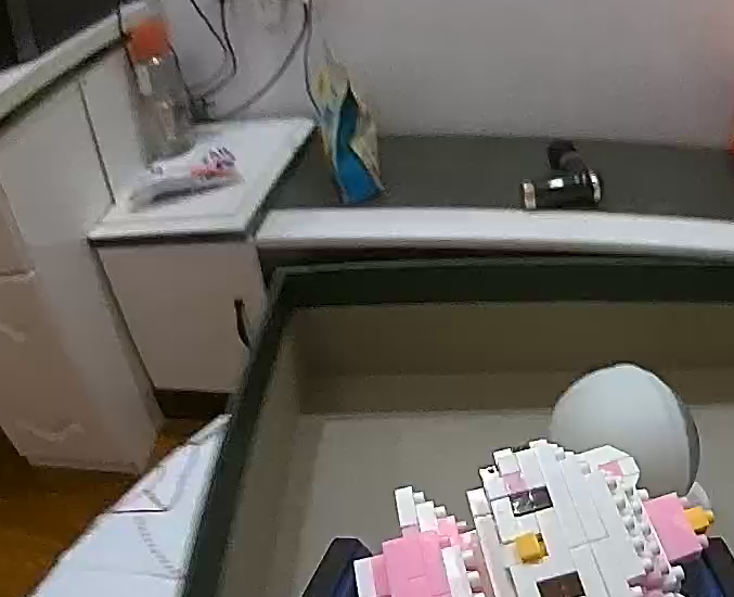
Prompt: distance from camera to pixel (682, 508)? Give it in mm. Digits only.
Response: 95

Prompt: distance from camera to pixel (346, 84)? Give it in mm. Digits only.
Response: 948

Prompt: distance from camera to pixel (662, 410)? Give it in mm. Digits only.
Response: 161

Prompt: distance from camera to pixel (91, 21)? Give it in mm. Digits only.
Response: 1047

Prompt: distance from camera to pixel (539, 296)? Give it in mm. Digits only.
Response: 248

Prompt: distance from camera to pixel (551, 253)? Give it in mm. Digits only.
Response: 907

